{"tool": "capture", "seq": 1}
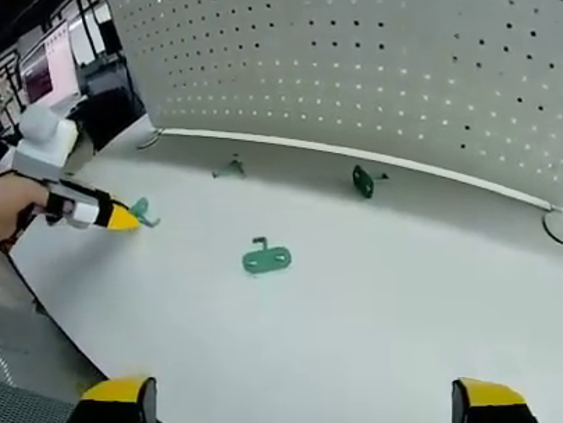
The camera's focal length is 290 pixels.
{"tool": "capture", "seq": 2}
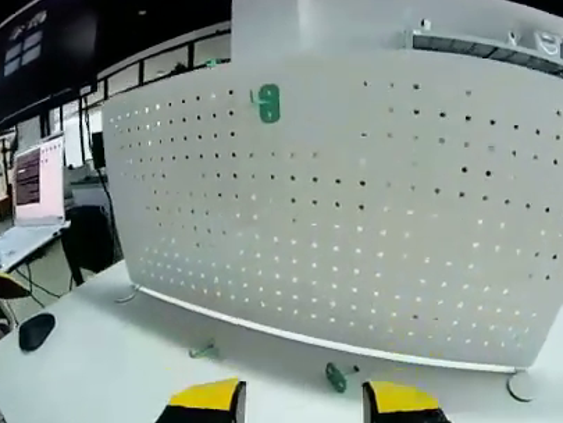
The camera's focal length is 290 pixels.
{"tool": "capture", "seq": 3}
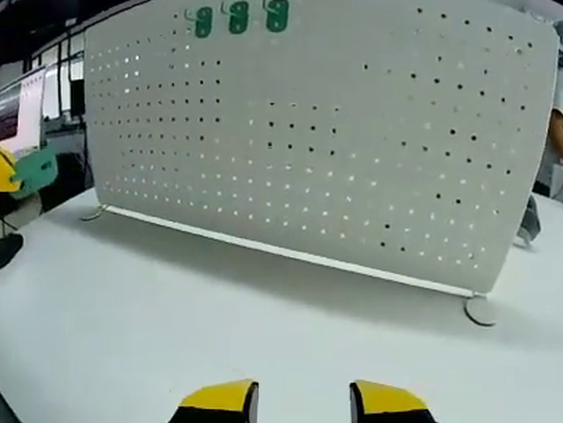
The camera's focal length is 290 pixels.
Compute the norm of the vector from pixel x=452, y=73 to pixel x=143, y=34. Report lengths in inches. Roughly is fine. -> 16 inches
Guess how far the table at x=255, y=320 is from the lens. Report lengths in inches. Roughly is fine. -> 12 inches
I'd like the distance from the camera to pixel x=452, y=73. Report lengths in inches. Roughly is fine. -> 10 inches
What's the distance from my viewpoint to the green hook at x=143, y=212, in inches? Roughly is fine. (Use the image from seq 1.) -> 14 inches
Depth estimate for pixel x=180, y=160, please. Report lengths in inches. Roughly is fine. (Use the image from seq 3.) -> 16 inches
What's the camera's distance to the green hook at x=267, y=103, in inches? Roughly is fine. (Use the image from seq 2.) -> 12 inches
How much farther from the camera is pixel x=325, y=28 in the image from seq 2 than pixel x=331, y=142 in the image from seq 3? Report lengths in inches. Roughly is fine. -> 85 inches
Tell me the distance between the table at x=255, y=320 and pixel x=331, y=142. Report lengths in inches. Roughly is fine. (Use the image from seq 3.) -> 8 inches
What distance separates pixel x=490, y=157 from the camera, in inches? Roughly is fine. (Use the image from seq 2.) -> 9 inches
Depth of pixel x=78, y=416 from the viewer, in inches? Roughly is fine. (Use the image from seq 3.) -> 6 inches
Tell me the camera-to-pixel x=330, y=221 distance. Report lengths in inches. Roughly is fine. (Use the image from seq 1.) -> 12 inches
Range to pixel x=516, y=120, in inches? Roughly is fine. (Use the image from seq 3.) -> 9 inches
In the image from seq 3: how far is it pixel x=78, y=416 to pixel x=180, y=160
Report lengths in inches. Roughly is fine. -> 14 inches
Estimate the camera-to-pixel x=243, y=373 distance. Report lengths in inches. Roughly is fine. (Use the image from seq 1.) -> 8 inches
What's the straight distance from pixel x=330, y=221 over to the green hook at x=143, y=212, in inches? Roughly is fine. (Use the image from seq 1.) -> 10 inches
